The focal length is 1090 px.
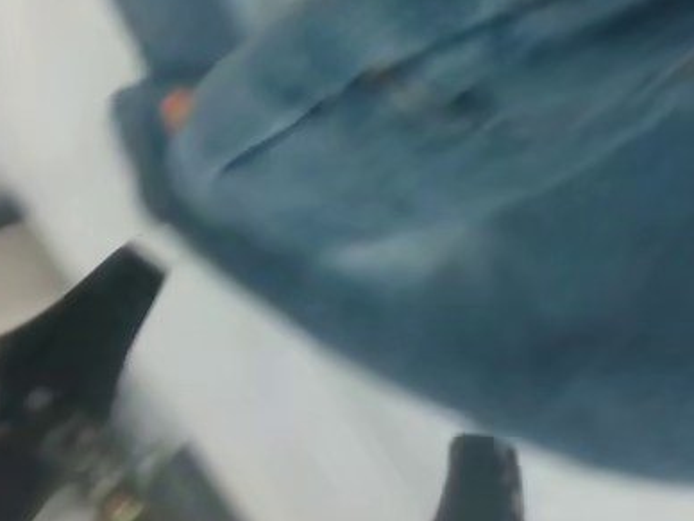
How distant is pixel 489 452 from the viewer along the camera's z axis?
11.9 cm

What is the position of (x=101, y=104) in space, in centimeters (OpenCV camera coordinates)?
(-14.2, -9.1, 63.7)

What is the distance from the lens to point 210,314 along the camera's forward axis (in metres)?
0.71

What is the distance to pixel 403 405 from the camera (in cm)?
51.9

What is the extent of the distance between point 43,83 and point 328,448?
299 millimetres

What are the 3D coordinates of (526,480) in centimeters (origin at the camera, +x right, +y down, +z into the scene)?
(7.5, 9.1, 45.3)

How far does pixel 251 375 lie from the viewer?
71.4 centimetres

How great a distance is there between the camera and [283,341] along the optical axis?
0.62 metres

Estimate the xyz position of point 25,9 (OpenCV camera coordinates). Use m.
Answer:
(-0.188, -0.148, 0.648)

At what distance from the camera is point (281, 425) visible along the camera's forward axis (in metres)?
0.72

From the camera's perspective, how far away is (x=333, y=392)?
59.7 cm

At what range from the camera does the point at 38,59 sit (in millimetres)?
689

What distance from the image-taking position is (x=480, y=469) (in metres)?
0.12
